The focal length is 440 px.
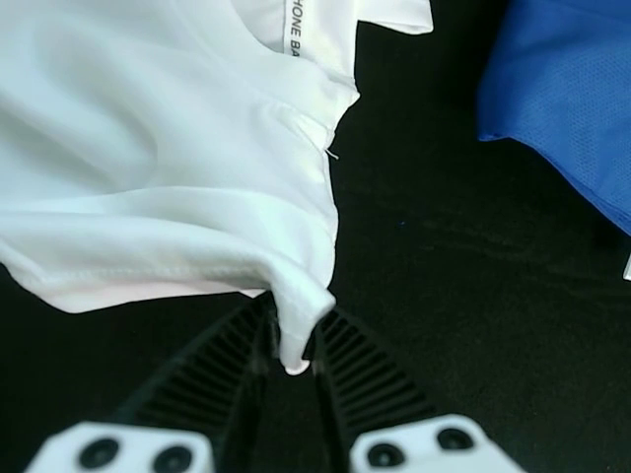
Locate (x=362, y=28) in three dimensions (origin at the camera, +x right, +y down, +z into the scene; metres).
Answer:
(0.014, -0.084, 0.179)

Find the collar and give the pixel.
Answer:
(297, 40)

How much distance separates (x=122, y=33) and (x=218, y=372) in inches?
4.60

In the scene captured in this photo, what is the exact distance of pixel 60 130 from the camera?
0.471ft

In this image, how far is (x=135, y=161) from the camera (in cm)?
14.5

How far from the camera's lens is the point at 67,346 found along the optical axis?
18.0 cm

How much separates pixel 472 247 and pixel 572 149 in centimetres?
5.6

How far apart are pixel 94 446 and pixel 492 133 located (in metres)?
0.15

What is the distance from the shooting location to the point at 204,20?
0.494 feet

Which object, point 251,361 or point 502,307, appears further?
point 502,307

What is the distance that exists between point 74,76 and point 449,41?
0.459ft

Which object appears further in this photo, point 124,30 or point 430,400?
point 124,30

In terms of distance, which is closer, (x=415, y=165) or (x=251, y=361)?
(x=251, y=361)

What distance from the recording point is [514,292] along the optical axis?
0.20m

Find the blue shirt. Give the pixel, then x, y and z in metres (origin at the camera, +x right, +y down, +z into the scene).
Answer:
(562,89), at (0.083, -0.052, 0.156)

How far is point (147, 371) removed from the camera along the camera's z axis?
18.4 cm

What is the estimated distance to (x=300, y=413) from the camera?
0.19 metres

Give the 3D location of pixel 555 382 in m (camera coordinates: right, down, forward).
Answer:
(0.106, 0.068, 0.207)

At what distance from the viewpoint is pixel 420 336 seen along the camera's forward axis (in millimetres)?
197
